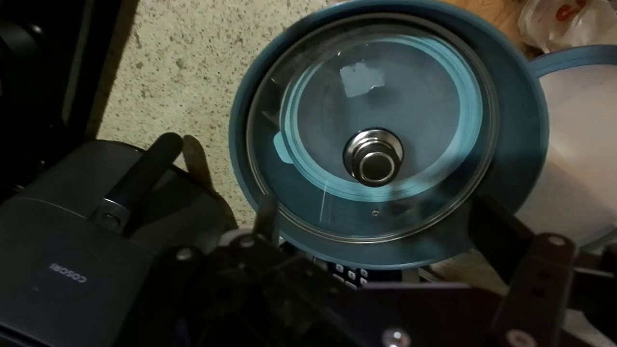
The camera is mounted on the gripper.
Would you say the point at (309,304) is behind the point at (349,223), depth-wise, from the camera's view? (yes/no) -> no
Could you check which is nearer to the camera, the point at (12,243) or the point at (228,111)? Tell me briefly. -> the point at (12,243)
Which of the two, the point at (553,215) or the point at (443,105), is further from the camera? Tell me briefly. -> Farther: the point at (553,215)
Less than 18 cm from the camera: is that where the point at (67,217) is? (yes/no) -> no
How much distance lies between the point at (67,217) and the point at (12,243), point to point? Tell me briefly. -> Somewhere around 5.2 cm.
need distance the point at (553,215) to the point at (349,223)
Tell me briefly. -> It comes to 29.2 cm.
